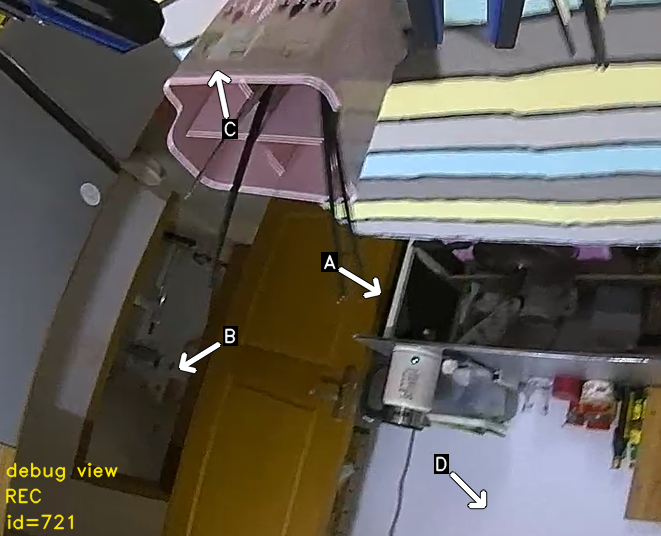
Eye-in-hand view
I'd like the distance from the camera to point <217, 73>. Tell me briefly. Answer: Roughly 0.32 meters.
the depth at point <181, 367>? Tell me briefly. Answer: Roughly 3.77 meters.
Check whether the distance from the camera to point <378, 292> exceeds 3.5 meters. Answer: no
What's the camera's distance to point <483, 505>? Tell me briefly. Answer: That's 1.52 meters.
